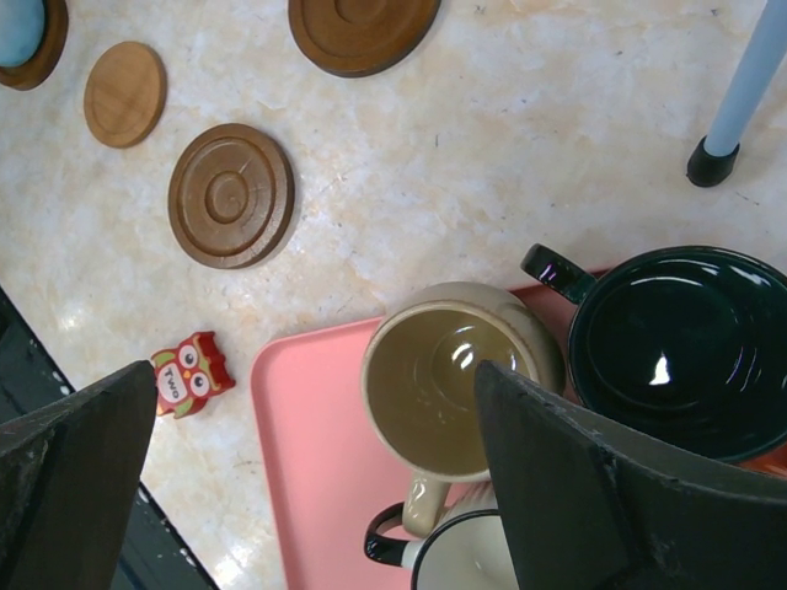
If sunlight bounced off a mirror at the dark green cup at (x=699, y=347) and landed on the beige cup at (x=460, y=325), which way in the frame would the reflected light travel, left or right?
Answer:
Left.
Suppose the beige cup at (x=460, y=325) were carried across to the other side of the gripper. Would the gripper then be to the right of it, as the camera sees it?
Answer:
Yes.
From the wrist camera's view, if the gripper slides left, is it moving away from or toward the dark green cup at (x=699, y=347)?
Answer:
Away from.
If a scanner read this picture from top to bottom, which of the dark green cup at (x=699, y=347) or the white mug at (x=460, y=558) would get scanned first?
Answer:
The dark green cup.
